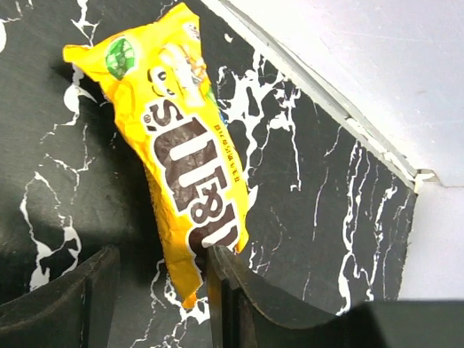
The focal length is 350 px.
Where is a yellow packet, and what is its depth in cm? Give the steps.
Location: (149, 67)
Opposite edges: (127, 30), (233, 249)
Apparent size = √((233 − 127)² + (249 − 30)²) = 243 px
Physical size ≈ 9.2 cm
Distance = focal length × physical size / apparent size = 350 × 9.2 / 243 = 13.3 cm
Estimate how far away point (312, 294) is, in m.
0.249
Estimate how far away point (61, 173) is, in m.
0.139
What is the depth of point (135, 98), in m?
0.123
